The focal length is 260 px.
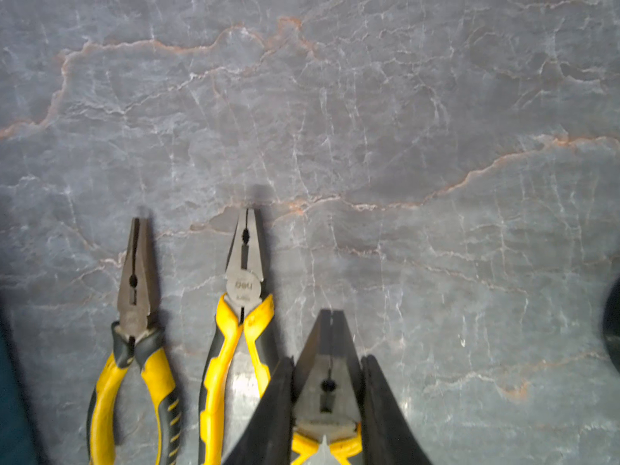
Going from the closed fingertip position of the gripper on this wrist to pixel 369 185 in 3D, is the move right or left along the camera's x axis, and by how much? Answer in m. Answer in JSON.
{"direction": "right", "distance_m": 0.032}

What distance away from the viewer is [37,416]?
201 mm

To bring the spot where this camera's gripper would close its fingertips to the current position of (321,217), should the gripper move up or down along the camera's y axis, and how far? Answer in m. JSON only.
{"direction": "up", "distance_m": 0.057}

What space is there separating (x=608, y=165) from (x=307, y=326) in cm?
20.3

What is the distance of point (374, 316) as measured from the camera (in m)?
0.167

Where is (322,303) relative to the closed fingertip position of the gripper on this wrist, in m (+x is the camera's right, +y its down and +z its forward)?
(0.003, -0.006, 0.074)

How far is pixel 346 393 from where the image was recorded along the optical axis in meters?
0.079

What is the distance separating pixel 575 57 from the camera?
0.139 metres

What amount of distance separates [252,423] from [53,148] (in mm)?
209

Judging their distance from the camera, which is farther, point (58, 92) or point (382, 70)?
point (58, 92)

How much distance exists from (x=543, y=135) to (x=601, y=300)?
10.3 cm

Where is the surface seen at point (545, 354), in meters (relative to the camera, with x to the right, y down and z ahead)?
(0.150, 0.073, 0.160)

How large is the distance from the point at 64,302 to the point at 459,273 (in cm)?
26.3

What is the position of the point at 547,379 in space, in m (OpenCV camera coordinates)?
(0.153, 0.088, 0.162)

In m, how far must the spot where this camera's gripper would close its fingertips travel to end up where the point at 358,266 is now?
0.079

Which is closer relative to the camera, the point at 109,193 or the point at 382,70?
the point at 382,70

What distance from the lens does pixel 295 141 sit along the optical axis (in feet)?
0.525

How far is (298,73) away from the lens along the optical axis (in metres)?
0.155

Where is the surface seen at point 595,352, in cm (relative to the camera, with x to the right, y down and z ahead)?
(18.0, 7.1, 15.7)

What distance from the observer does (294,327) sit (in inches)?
6.86

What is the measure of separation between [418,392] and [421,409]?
11mm

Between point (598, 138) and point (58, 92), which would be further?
point (58, 92)

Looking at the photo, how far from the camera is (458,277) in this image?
0.524 ft

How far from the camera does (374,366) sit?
0.088m

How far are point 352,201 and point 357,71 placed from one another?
0.235 ft
